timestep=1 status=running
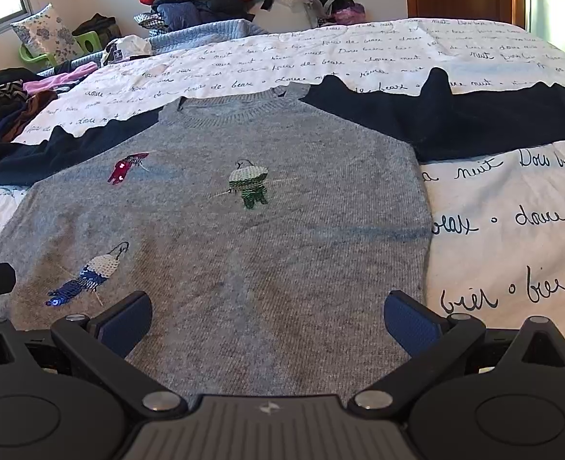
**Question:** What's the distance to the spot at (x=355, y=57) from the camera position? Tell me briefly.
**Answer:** The depth of the spot at (x=355, y=57) is 54.1 centimeters.

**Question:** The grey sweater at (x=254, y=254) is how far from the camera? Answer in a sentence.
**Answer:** Relative to the camera, the grey sweater at (x=254, y=254) sits at a depth of 24.0 centimeters.

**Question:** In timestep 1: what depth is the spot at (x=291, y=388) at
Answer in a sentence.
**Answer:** The spot at (x=291, y=388) lies at roughly 16.2 centimeters from the camera.

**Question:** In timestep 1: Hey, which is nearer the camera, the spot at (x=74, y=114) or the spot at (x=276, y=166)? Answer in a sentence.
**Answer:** Of the two, the spot at (x=74, y=114) and the spot at (x=276, y=166), the one nearest the camera is the spot at (x=276, y=166).

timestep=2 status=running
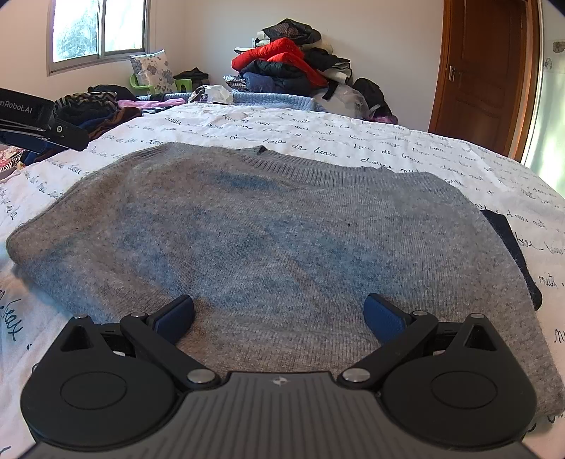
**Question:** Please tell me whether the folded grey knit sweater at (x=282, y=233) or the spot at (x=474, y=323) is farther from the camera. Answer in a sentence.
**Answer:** Between the spot at (x=474, y=323) and the folded grey knit sweater at (x=282, y=233), the one that lies farther from the camera is the folded grey knit sweater at (x=282, y=233).

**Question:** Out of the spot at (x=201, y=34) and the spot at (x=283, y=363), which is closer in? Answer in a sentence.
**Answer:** Between the spot at (x=201, y=34) and the spot at (x=283, y=363), the one closer to the camera is the spot at (x=283, y=363).

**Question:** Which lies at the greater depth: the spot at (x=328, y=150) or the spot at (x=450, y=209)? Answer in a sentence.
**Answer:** In terms of distance to the camera, between the spot at (x=328, y=150) and the spot at (x=450, y=209) the larger belongs to the spot at (x=328, y=150).

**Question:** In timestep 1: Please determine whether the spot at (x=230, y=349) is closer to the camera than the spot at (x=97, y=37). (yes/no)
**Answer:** Yes.

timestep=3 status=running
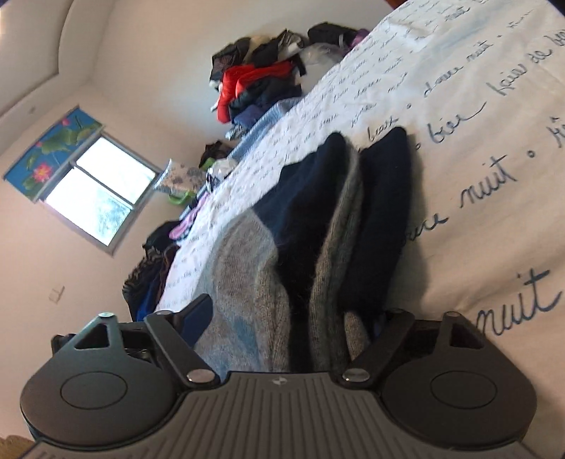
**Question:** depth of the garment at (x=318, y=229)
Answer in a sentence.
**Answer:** The estimated depth of the garment at (x=318, y=229) from the camera is 12.4 centimeters.

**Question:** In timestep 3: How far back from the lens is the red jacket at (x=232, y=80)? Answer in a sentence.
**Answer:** The camera is separated from the red jacket at (x=232, y=80) by 160.5 centimeters.

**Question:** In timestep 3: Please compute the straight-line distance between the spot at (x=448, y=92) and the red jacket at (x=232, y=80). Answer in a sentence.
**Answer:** The actual distance between the spot at (x=448, y=92) and the red jacket at (x=232, y=80) is close to 180.9 centimeters.

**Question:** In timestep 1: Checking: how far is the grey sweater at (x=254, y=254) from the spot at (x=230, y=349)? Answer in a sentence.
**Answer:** The Euclidean distance from the grey sweater at (x=254, y=254) to the spot at (x=230, y=349) measures 7.3 centimeters.

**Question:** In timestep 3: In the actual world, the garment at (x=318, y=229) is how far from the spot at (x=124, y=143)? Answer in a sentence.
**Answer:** The actual distance between the garment at (x=318, y=229) and the spot at (x=124, y=143) is close to 310.3 centimeters.

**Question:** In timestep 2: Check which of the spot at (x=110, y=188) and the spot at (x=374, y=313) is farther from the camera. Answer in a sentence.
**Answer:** Depth comparison of the spot at (x=110, y=188) and the spot at (x=374, y=313): the farther is the spot at (x=110, y=188).

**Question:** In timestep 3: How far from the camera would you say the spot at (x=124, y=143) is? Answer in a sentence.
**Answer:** Relative to the camera, the spot at (x=124, y=143) sits at a depth of 247.1 centimeters.

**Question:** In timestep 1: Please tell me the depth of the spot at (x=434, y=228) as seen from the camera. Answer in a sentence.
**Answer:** The spot at (x=434, y=228) has a depth from the camera of 23.1 centimeters.

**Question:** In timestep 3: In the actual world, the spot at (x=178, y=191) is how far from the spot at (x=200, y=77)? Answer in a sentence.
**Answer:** The straight-line distance between the spot at (x=178, y=191) and the spot at (x=200, y=77) is 119.8 centimeters.

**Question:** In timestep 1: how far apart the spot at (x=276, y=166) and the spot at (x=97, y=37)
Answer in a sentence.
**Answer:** Going straight from the spot at (x=276, y=166) to the spot at (x=97, y=37) covers 257.0 centimeters.

